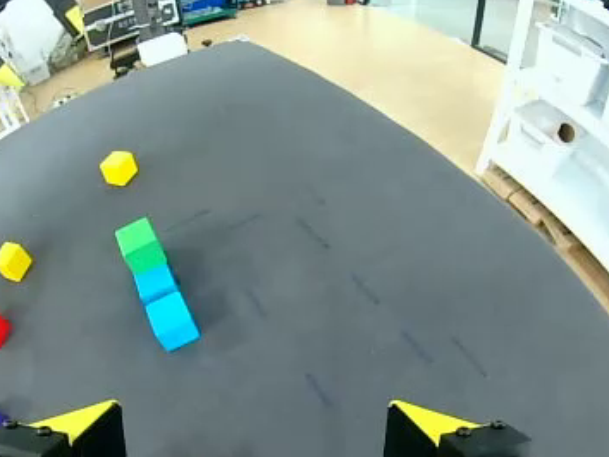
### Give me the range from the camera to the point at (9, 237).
35 cm

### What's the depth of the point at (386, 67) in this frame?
240 cm

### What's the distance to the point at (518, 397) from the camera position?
23 cm

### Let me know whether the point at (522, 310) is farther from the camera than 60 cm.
no

